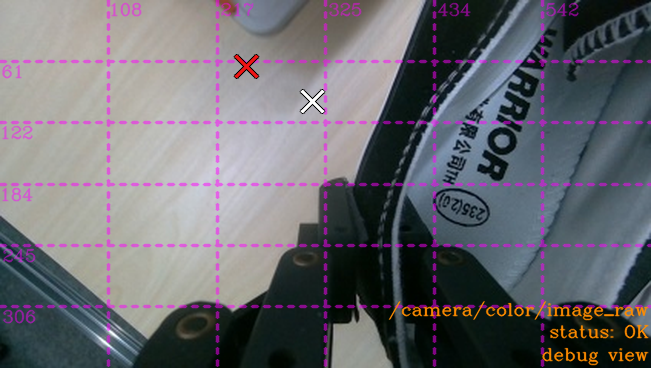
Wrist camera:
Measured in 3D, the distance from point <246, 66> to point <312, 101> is 62 millimeters.
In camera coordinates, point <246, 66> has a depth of 275 millimeters.
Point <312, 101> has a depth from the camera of 274 millimeters.
